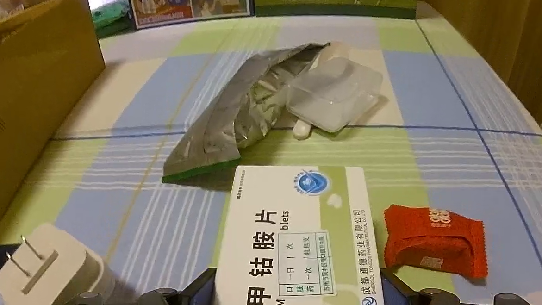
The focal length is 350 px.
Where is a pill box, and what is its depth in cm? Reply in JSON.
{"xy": [298, 264], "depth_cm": 13.3}
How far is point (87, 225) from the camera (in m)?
0.23
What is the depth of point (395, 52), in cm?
41.9
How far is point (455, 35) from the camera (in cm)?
47.3
